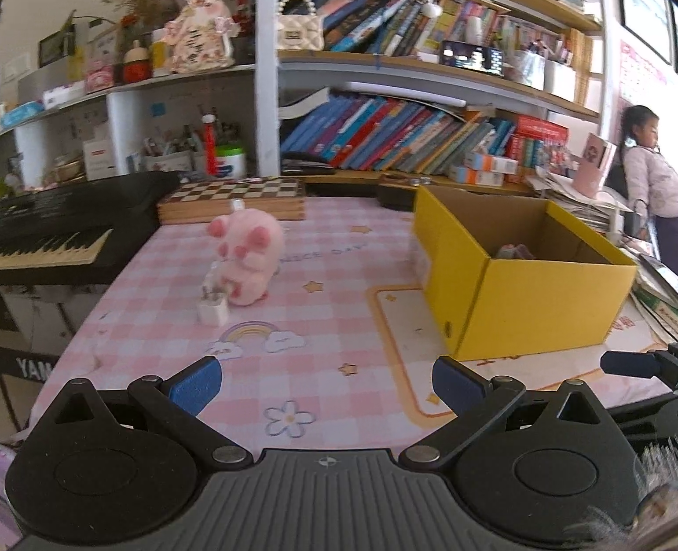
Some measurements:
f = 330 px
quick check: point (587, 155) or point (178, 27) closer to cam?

Point (178, 27)

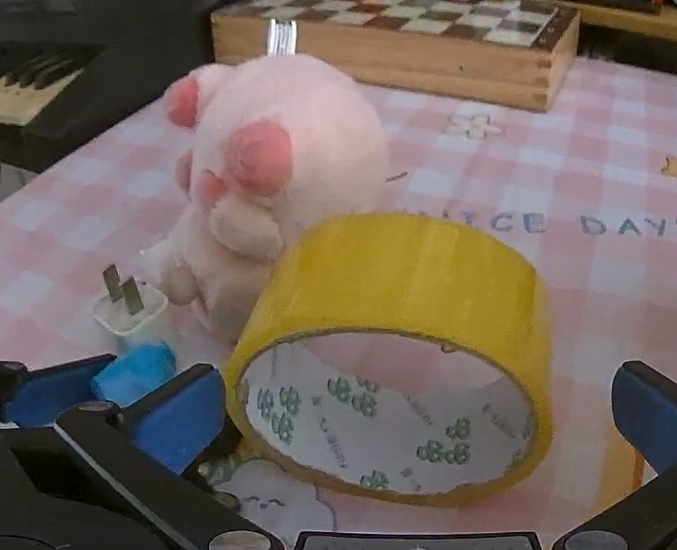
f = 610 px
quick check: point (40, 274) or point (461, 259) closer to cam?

Point (461, 259)

